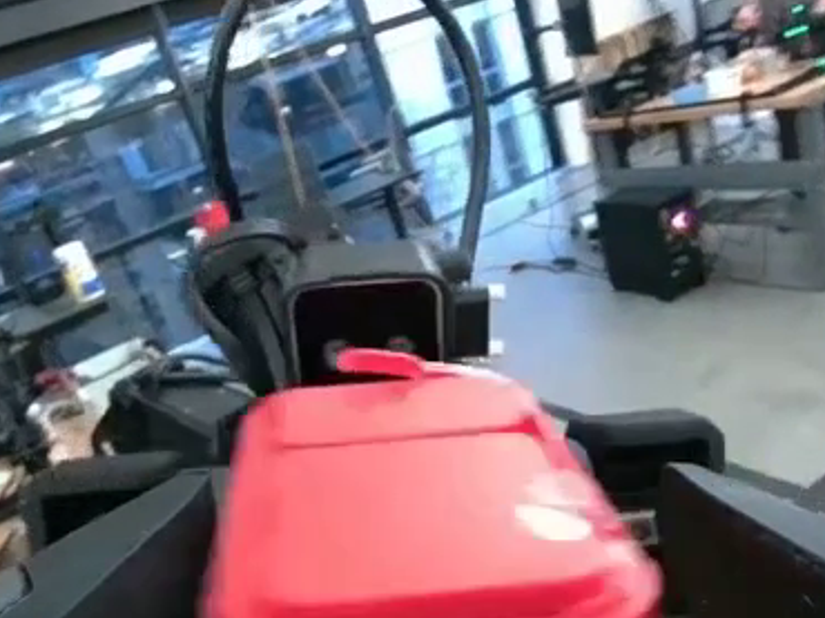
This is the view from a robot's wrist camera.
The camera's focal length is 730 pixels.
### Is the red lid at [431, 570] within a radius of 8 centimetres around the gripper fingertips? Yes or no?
Yes.

